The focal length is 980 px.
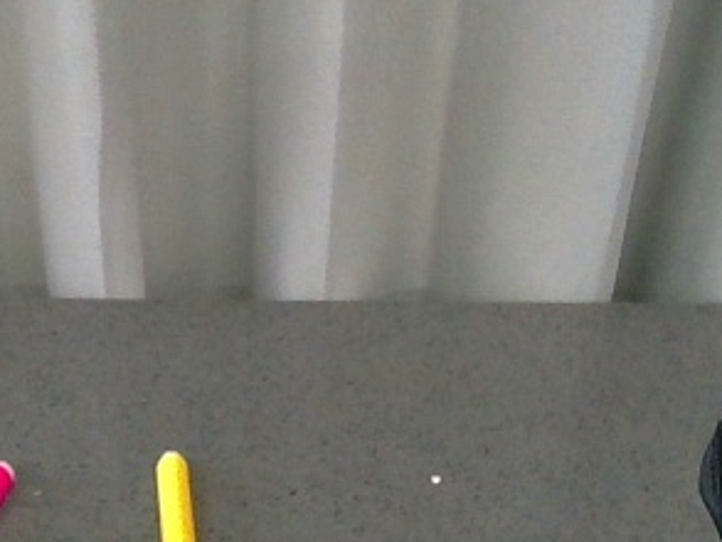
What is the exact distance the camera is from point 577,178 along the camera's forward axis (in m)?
0.630

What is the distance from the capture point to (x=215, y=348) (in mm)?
596

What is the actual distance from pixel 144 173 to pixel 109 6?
0.118 meters

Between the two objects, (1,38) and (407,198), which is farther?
(407,198)

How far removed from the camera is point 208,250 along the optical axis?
2.206 feet

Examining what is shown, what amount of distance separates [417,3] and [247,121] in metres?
0.127

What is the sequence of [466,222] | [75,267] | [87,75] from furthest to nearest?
[466,222] > [75,267] > [87,75]

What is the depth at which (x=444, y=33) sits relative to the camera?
60.2 centimetres

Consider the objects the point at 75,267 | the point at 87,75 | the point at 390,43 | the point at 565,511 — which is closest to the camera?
the point at 565,511

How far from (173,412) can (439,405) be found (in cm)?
14.8

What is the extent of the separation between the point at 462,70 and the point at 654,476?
258mm

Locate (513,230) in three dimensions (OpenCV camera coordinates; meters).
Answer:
(0.097, -0.027, 0.664)

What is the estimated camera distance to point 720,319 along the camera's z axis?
2.178 ft

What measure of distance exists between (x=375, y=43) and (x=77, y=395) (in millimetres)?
266

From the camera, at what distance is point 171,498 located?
47.0cm

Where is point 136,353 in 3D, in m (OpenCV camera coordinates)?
(-0.136, 0.050, 0.584)

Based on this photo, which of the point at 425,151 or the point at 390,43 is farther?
the point at 425,151

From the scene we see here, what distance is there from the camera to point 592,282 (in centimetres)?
67.0

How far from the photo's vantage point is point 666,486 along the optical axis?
0.525m

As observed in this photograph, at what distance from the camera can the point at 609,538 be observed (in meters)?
0.489

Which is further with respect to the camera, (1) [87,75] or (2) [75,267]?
(2) [75,267]

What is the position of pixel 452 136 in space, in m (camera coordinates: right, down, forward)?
(0.056, -0.087, 0.642)

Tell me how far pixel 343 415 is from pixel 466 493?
8.2 centimetres
